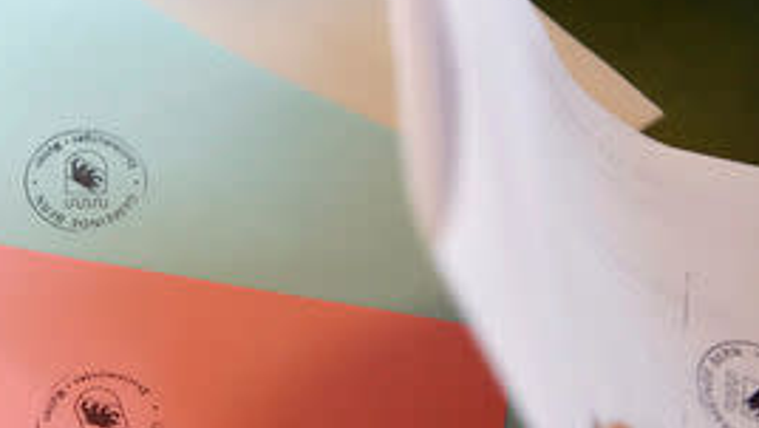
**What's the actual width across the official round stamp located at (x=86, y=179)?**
My estimate is 3.1cm.

